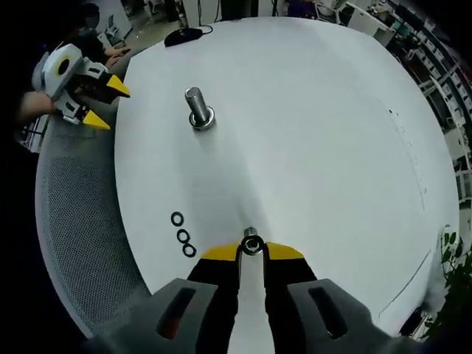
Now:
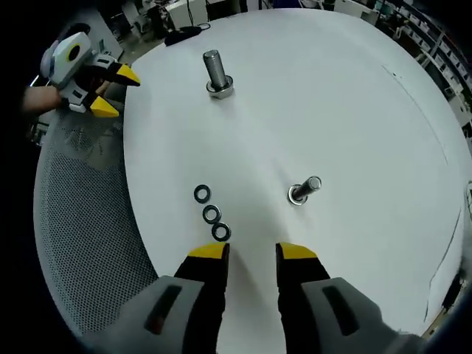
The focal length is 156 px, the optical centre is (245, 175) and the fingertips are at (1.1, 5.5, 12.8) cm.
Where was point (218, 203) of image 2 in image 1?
[189, 229]
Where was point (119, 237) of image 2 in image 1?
[110, 240]
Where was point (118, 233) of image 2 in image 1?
[109, 236]
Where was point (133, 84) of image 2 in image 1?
[123, 95]
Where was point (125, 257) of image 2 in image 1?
[116, 259]
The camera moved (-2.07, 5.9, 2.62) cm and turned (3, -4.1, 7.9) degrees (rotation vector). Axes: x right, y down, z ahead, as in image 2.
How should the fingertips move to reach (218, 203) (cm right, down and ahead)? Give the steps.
Same point in image 1: (189, 229)
Lens distortion: too large to triangulate
Depth by eye ≈ 15.7 cm
Right of the camera = (x - centre x) * depth / focal length = (218 - 245) * 15.7 / 156 = -2.7 cm
Down from the camera = (y - centre y) * depth / focal length = (203 - 175) * 15.7 / 156 = 2.8 cm
Offset = (right, down, depth) - fingertips = (-2.7, 2.8, 15.7) - (1.1, 5.5, 12.8) = (-3.8, -2.7, 2.9) cm
Would closing now pinch that exact spot? no
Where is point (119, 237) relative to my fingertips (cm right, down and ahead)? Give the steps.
Same point in image 1: (110, 240)
Lens distortion: too large to triangulate
Depth by eye ≈ 14.8 cm
Right of the camera ≈ -17.5 cm
Down from the camera ≈ 8.6 cm
Offset = (right, down, depth) - fingertips = (-17.5, 8.6, 14.8) - (1.1, 5.5, 12.8) = (-18.6, 3.1, 2.0) cm
Would closing now pinch that exact spot? no
